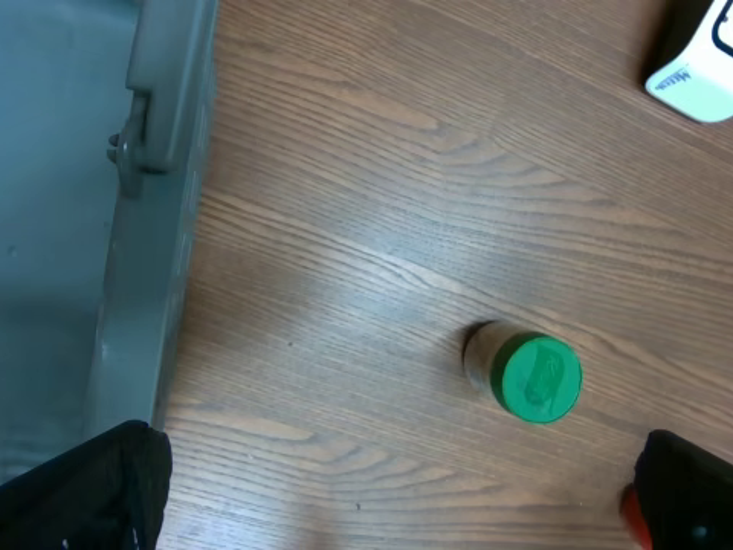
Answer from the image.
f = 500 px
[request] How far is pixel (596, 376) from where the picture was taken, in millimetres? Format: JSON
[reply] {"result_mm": 456}
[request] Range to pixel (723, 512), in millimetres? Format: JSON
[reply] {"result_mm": 68}
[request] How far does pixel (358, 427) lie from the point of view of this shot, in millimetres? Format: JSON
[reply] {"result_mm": 425}
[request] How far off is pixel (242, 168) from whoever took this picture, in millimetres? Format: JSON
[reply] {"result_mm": 401}
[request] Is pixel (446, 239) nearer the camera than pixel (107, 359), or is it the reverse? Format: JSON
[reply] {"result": "pixel (107, 359)"}
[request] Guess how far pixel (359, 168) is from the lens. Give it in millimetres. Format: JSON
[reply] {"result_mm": 415}
